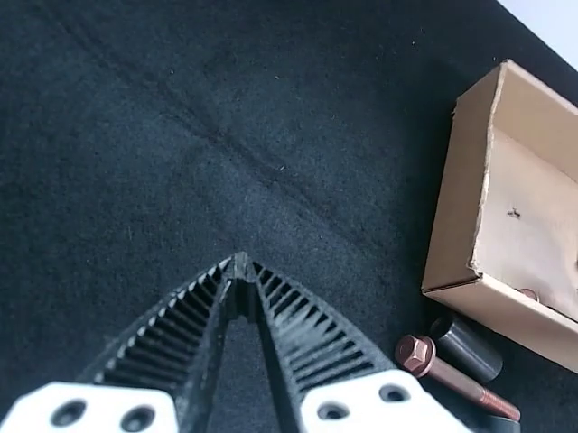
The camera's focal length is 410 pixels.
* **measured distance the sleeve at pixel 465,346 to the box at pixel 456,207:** 71 millimetres
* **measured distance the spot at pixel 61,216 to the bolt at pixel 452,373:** 181 millimetres
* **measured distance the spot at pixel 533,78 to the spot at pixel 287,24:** 156 millimetres
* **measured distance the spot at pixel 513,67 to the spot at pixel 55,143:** 257 millimetres
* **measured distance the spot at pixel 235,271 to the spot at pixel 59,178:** 96 millimetres
